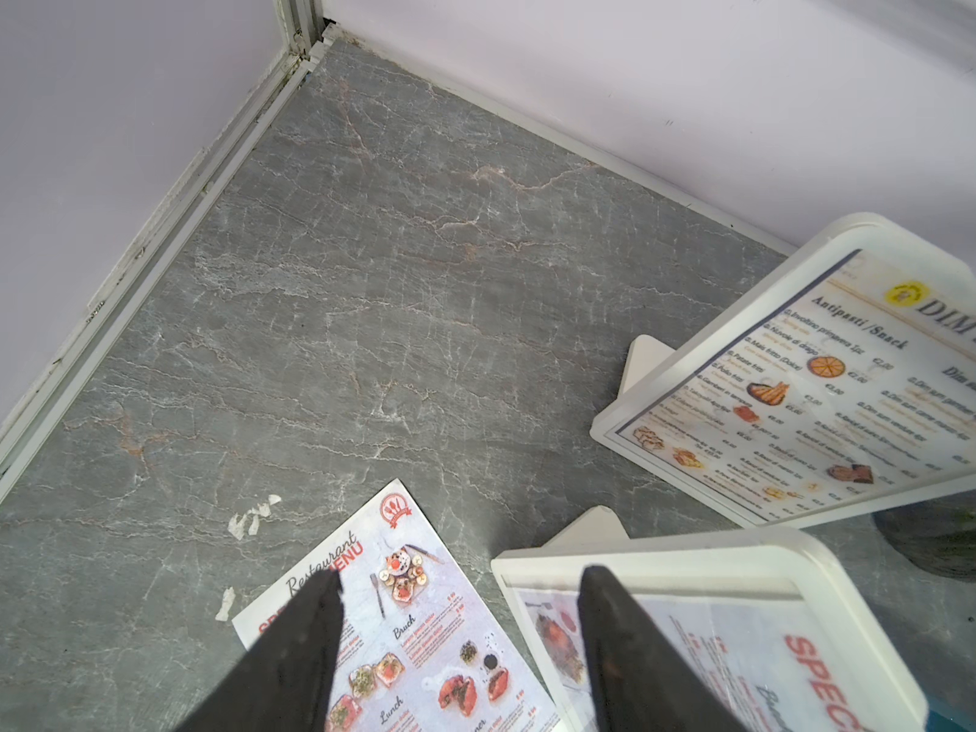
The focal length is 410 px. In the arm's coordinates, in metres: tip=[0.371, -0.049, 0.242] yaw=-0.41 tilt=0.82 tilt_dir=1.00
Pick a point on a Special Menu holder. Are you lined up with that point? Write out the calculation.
Special Menu holder: pixel (847, 400)
Where the gripper would land if lowered vertically: (401, 539)
Gap right in the picture ≈ 0.238 m
Gap up in the picture ≈ 0.071 m
Picture right, in the arm's axes = (cos(yaw), sin(yaw)) = (cos(-0.41), sin(-0.41)) = (0.917, -0.399)
Picture up, in the arm's axes = (-sin(yaw), cos(yaw)) = (0.399, 0.917)
Move = gap right · picture right + gap up · picture up = 0.238 · (0.917, -0.399) + 0.071 · (0.399, 0.917) = (0.247, -0.030) m
Target = tip + move = (0.371, -0.049) + (0.247, -0.030) = (0.618, -0.079) m
Length of the move = √(0.247² + (-0.030)²) = 0.249 m
Lined up (within 0.02 m)? 0.249 ≥ 0.02, so no
